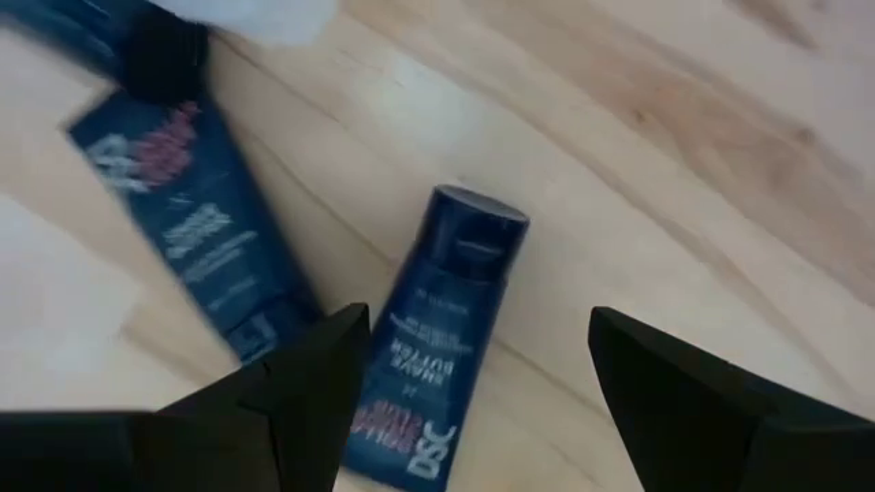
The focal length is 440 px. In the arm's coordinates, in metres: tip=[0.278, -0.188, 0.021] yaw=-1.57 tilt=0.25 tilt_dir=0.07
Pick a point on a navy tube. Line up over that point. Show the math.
Navy tube: pixel (436, 346)
Spot straight below the gripper: (480, 316)
Gap right in the picture ≈ -0.011 m
Gap up in the picture ≈ -0.007 m
Picture right, in the arm's axes = (cos(yaw), sin(yaw)) = (cos(-1.57), sin(-1.57)) = (0.001, -1.000)
Picture up, in the arm's axes = (-sin(yaw), cos(yaw)) = (1.000, 0.001)
Move = gap right × picture right + gap up × picture up = -0.011 × (0.001, -1.000) + (-0.007) × (1.000, 0.001) = (-0.007, 0.011) m
New position = tip + move = (0.278, -0.188) + (-0.007, 0.011) = (0.271, -0.177) m
Distance to move = √((-0.007)² + 0.011²) = 0.013 m
Lined up before the move (within 0.02 m)? 0.013 < 0.02, so yes
